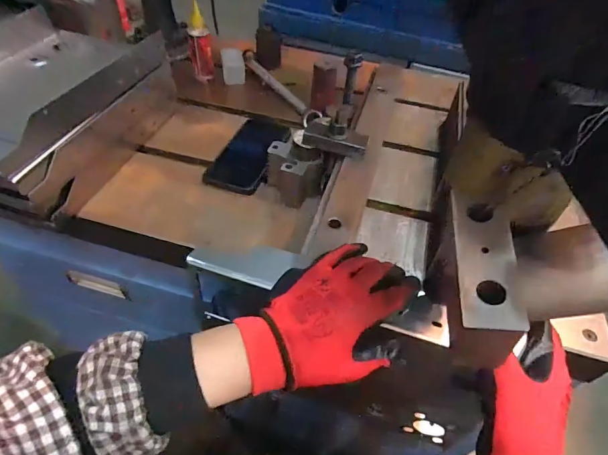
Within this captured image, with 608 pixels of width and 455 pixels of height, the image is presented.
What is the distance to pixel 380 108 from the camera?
0.559 m

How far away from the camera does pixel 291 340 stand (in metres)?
0.272

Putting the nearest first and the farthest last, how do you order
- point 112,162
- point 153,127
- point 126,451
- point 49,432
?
point 49,432 → point 126,451 → point 112,162 → point 153,127

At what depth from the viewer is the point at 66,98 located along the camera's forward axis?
17.16 inches

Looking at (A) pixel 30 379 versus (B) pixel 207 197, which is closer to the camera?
(A) pixel 30 379

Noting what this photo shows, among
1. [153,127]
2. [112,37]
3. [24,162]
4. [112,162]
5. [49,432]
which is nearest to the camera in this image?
[49,432]

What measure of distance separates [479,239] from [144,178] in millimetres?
485

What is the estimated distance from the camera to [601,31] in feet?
2.054

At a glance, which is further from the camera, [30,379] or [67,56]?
[67,56]

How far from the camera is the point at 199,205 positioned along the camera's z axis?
0.519m

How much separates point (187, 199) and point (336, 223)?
0.760 ft

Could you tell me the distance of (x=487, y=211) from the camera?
0.174m

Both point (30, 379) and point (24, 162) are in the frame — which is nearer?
point (30, 379)

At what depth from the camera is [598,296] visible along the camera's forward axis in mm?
185

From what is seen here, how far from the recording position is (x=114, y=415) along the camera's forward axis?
22.9cm

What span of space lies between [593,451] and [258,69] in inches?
52.95

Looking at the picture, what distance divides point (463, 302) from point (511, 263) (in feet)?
0.090

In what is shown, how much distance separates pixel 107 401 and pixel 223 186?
355mm

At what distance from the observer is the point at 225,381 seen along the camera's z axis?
0.860ft

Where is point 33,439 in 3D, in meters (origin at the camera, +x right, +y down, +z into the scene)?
(-0.150, 0.118, 0.212)

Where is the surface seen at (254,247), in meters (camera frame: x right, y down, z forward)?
(-0.062, 0.025, 0.473)

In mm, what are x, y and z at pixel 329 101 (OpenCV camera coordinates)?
(42, -213, 645)

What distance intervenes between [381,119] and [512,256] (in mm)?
425
